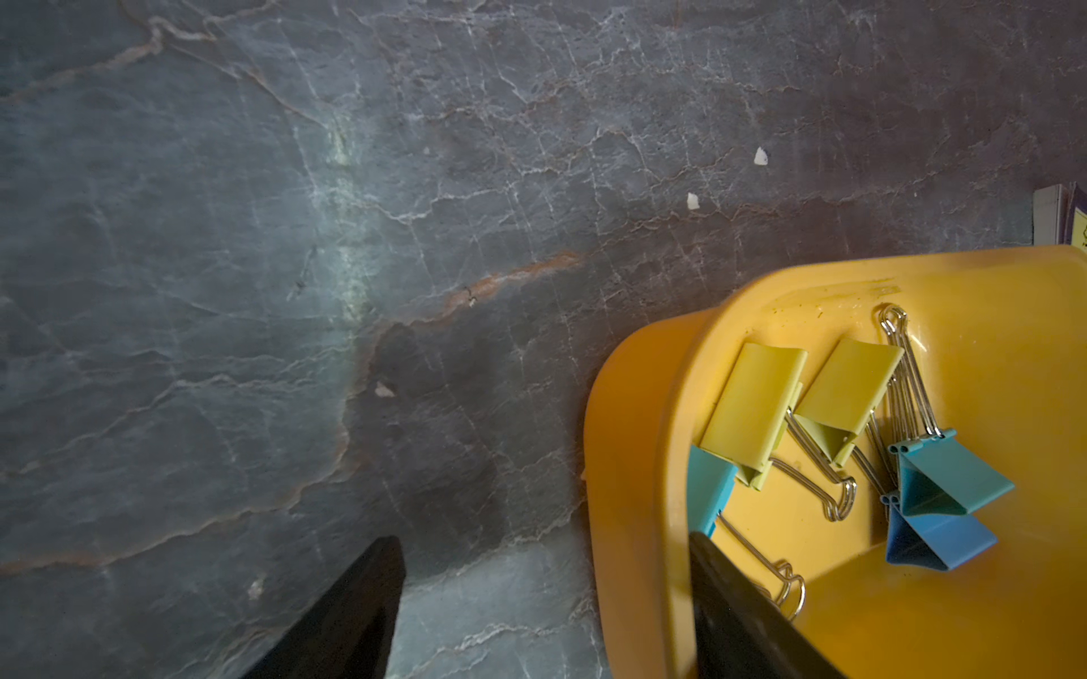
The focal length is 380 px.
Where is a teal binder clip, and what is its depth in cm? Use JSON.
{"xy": [949, 482], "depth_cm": 17.6}
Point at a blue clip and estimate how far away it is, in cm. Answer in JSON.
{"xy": [711, 472], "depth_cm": 13.6}
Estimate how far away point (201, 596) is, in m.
0.103
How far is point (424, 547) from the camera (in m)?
0.124
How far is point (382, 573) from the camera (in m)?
0.084
